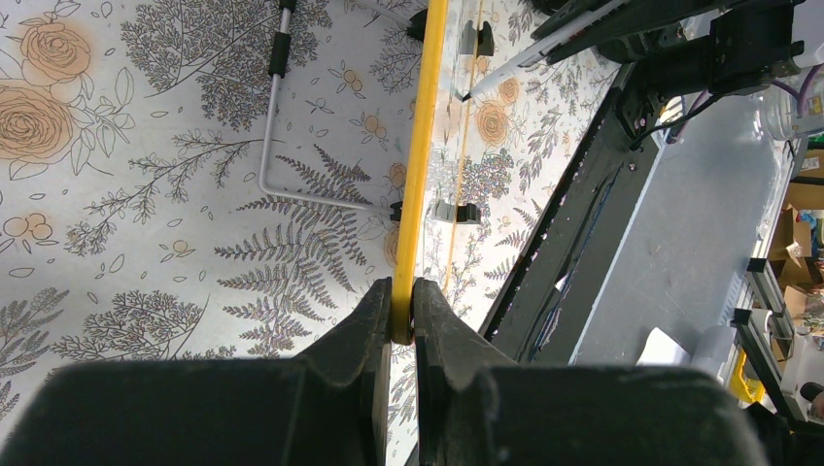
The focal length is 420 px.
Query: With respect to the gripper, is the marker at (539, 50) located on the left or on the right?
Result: From what I can see, right.
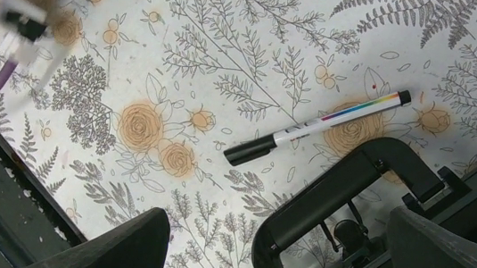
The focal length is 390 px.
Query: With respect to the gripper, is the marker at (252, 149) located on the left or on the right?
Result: From what I can see, left.
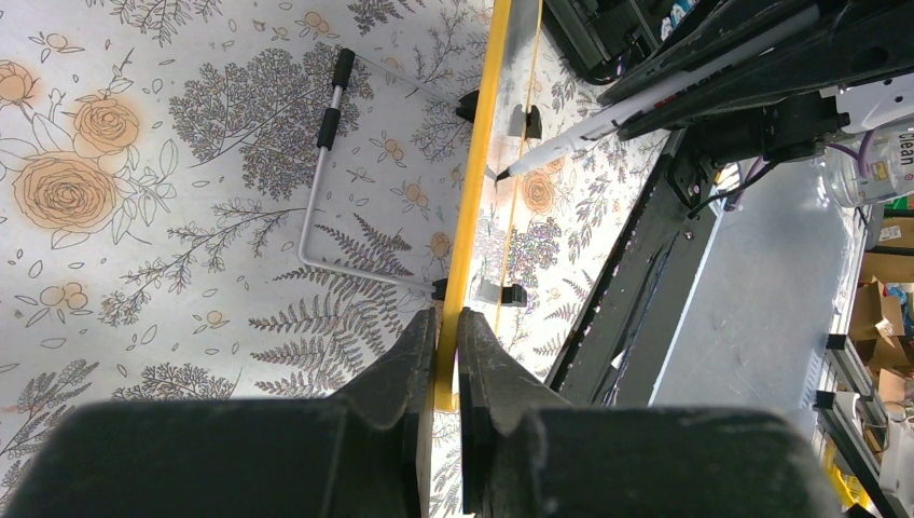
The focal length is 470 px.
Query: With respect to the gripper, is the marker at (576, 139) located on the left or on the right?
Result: From what I can see, right.
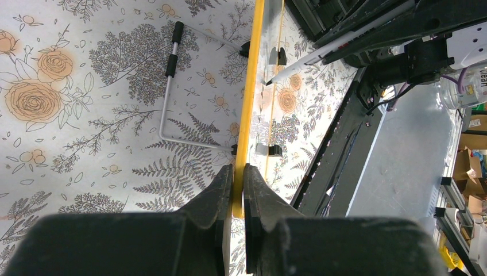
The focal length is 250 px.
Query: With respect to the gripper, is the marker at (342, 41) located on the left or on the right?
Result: From what I can see, right.
